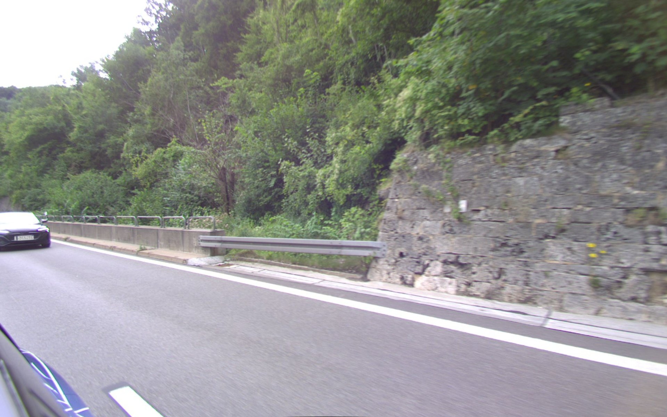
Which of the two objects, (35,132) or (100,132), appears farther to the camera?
(35,132)

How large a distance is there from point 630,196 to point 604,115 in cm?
124

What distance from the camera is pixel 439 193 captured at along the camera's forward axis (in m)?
6.49

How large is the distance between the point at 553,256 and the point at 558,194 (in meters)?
0.91

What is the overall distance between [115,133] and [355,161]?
42.5m

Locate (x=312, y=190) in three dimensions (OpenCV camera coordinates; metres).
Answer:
(-0.55, -0.58, 12.36)

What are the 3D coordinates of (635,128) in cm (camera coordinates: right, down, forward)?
(427, -106, 482)

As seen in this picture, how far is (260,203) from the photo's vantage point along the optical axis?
15374 millimetres

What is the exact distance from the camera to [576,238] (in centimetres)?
494

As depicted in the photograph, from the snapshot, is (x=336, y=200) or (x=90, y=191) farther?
(x=90, y=191)

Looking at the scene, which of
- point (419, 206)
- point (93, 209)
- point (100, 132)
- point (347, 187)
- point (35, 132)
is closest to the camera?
point (419, 206)

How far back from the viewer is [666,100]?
470 centimetres

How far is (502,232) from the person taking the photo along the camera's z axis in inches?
219

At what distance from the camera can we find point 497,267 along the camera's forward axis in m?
5.48

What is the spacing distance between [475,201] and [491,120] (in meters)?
1.69

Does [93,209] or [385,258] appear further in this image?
[93,209]

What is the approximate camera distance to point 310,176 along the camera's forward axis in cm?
1158

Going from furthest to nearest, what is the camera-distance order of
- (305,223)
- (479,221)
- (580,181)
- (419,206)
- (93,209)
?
(93,209)
(305,223)
(419,206)
(479,221)
(580,181)

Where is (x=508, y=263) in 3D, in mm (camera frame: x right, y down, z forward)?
(2802, 853, 5396)

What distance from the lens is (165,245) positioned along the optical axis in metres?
12.1

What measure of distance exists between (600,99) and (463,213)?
2520 millimetres

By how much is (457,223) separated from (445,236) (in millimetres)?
306

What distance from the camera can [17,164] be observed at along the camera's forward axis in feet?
155
